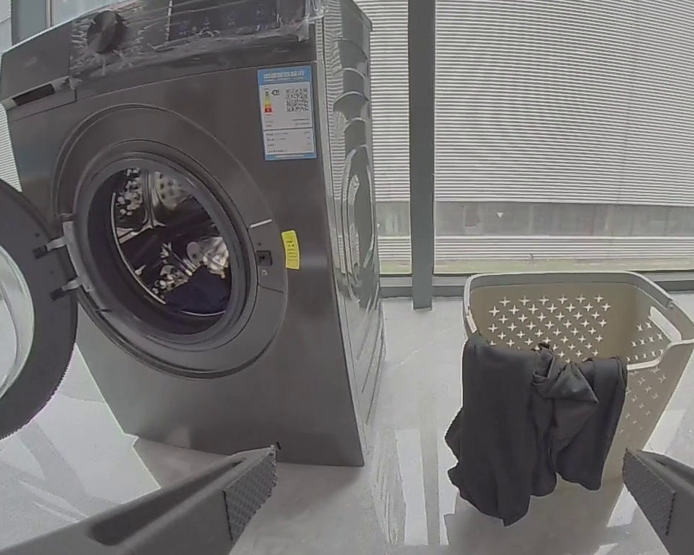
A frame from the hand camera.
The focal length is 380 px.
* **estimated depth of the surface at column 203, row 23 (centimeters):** 40.2
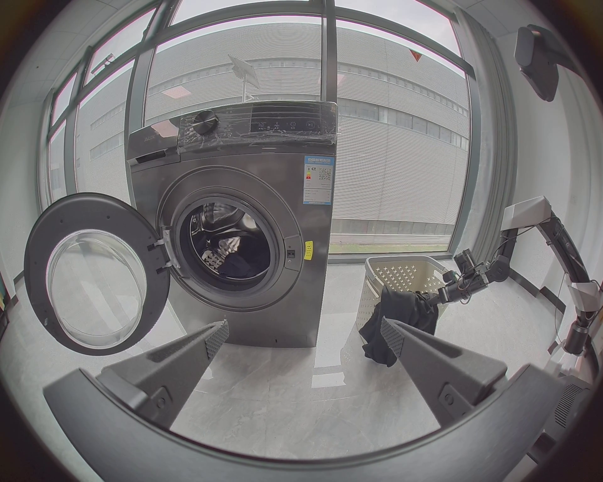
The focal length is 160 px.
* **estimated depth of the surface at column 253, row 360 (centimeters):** 55.1
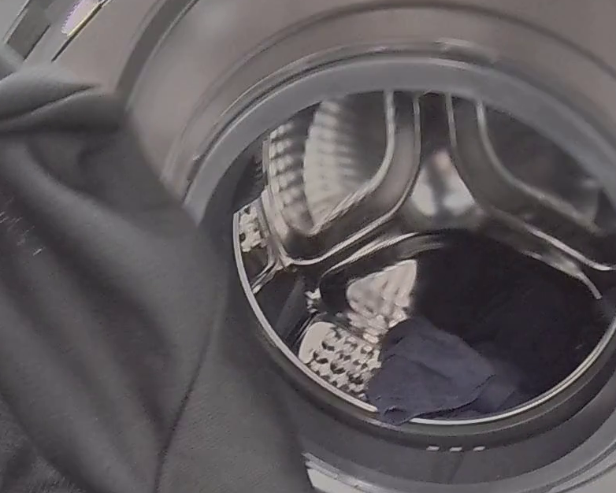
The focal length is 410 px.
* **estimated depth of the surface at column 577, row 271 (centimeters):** 45.3
